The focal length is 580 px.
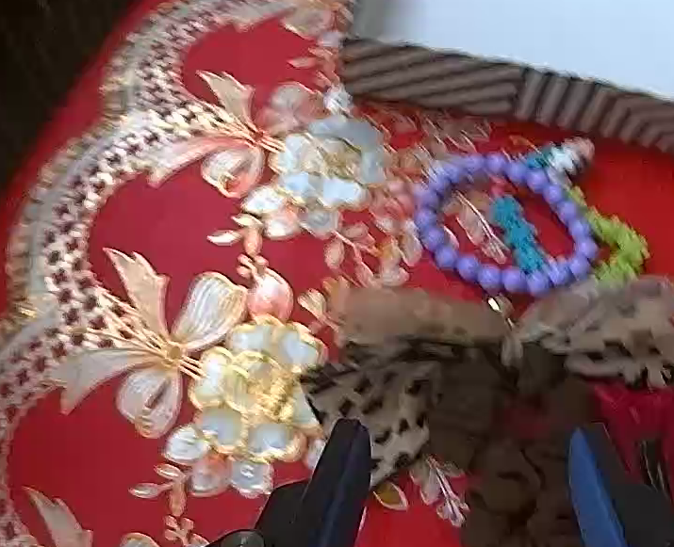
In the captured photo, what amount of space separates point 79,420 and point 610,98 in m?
0.253

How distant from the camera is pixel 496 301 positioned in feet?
0.679

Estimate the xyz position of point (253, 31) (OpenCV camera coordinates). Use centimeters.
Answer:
(-5.0, -12.8, 29.2)

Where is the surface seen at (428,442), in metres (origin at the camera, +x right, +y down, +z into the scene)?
(0.029, 0.056, 0.185)

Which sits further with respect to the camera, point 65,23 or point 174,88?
point 65,23

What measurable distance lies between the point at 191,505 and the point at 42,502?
2.52 inches

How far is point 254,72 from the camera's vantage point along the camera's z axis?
277 millimetres

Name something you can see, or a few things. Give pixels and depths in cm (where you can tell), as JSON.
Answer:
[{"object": "leopard-print bow", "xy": [511, 355], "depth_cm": 18.5}, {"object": "striped tray", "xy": [567, 99], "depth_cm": 23.1}, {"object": "purple bead bracelet", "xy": [508, 222]}]

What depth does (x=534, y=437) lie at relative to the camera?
0.178 m

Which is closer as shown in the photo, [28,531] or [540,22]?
[28,531]

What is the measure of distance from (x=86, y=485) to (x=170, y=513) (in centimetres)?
3.6

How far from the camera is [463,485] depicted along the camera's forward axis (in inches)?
7.38

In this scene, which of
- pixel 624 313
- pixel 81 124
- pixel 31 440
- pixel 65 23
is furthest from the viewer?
pixel 65 23

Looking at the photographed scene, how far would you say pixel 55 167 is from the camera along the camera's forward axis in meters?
0.260

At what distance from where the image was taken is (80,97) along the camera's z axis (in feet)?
0.917

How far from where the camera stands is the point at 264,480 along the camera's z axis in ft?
0.631

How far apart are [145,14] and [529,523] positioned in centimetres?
32.2

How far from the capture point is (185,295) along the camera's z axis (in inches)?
8.89
